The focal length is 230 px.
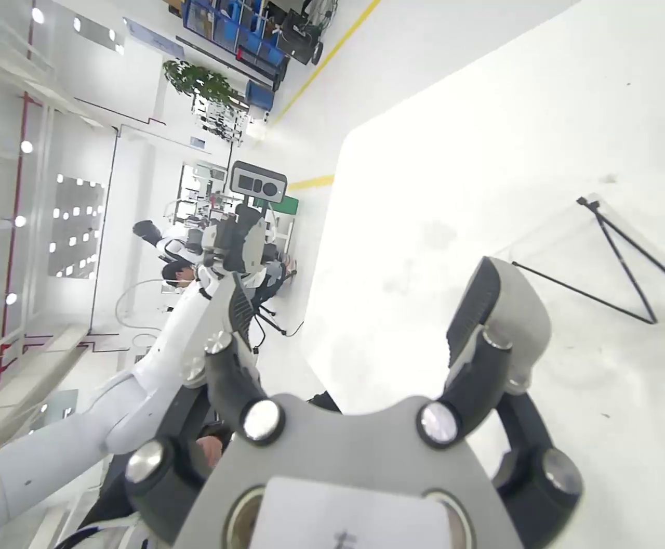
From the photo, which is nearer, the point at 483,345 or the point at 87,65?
the point at 483,345

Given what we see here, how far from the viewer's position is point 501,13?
106.8cm

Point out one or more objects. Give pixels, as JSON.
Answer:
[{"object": "black zip tie", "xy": [582, 292]}]

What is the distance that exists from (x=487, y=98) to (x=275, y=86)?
5.45 m

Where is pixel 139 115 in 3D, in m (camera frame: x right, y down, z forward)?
(-4.821, -3.195, 5.228)

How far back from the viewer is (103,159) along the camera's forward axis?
17.470ft

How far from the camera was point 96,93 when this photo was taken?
478.8 cm

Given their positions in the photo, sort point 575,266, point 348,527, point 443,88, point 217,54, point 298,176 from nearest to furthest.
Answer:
point 348,527 < point 575,266 < point 443,88 < point 298,176 < point 217,54

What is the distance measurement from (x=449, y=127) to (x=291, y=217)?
9.393 ft

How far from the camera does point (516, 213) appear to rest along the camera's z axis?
0.804 ft

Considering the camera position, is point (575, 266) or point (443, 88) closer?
point (575, 266)

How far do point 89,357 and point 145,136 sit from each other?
5.09 m

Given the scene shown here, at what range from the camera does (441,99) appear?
14.25 inches

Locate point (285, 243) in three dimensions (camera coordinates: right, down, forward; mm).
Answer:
(-883, -176, 3048)

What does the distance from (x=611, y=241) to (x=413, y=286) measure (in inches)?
7.94

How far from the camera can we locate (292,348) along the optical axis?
2.44 metres

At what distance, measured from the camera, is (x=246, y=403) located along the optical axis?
0.211ft

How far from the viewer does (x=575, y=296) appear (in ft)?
0.65
